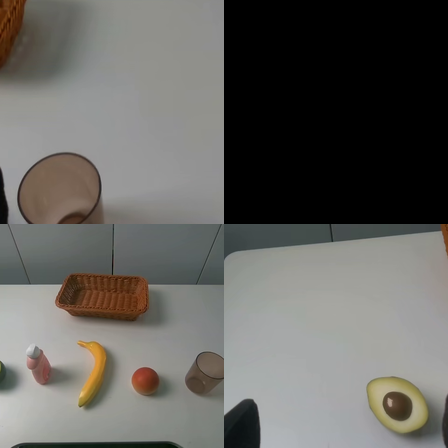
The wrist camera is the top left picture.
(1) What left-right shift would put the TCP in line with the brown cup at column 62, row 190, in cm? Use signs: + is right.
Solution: -7.2
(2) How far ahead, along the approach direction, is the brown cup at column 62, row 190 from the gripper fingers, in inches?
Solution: 7.5
